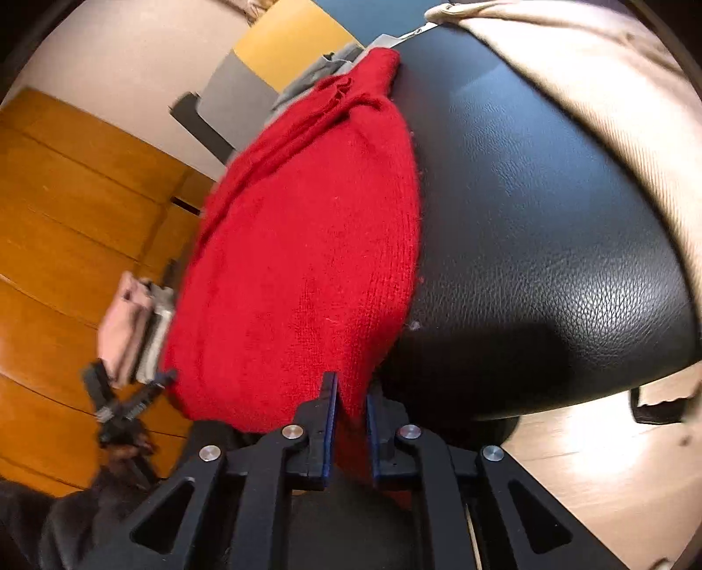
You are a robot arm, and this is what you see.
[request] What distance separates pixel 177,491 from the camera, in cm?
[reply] 4.7
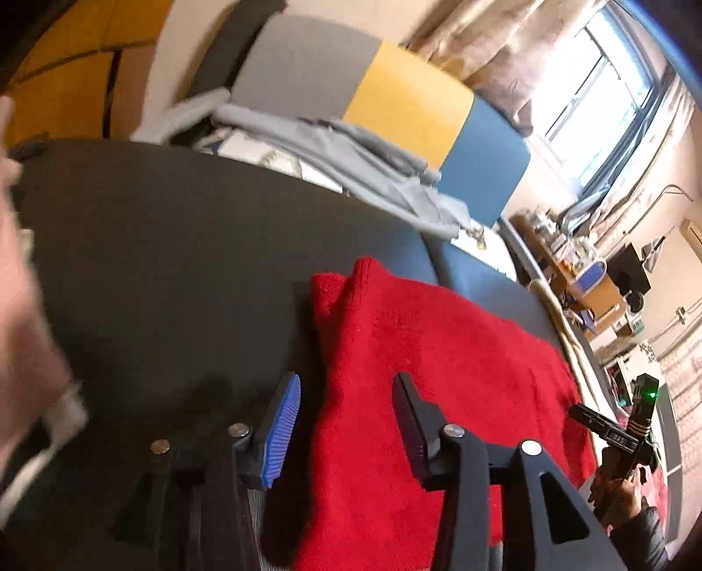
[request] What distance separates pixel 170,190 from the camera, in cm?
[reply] 23.3
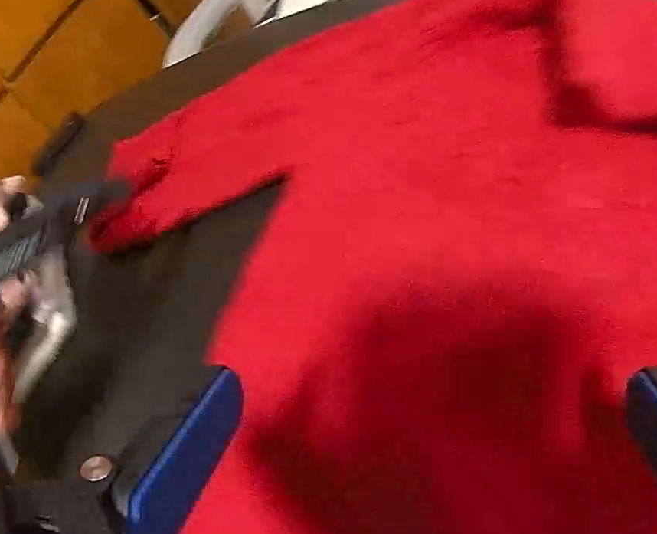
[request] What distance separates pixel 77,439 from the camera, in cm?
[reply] 22.5
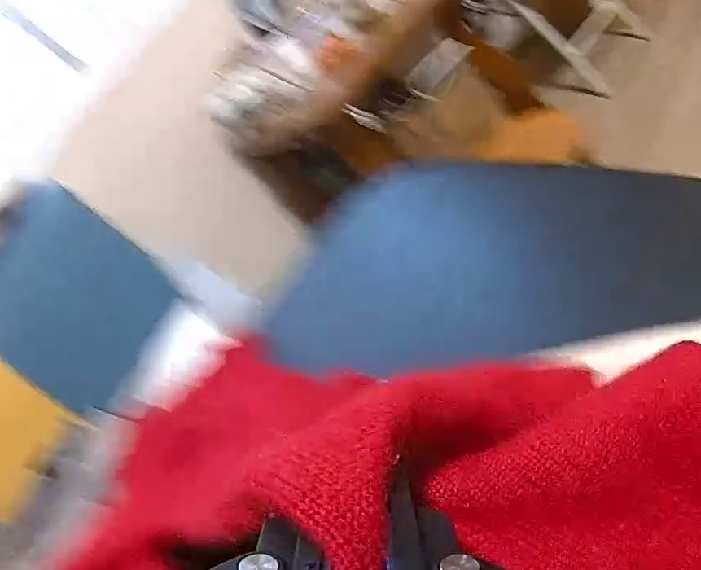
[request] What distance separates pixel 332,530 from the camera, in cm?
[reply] 8.5
